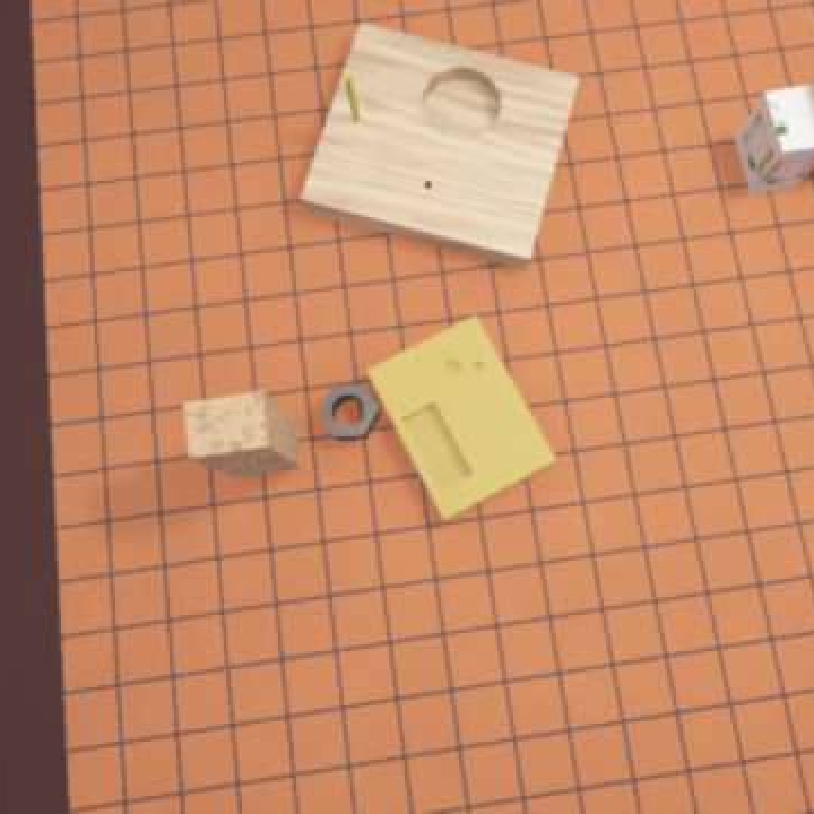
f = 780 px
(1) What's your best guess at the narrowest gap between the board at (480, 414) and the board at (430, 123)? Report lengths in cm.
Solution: 4.3
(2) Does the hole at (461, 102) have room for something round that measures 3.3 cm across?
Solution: Yes
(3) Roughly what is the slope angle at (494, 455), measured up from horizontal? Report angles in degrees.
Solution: 0
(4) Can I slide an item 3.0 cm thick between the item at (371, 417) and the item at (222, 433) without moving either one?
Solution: No
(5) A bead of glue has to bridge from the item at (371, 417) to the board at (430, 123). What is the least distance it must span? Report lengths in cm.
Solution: 10.6
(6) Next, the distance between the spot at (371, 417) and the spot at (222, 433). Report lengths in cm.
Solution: 10.4
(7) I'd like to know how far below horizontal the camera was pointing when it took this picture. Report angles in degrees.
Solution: 78
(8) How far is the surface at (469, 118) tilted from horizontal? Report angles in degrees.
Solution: 0
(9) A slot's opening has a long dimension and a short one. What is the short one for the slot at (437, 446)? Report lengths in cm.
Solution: 2.3
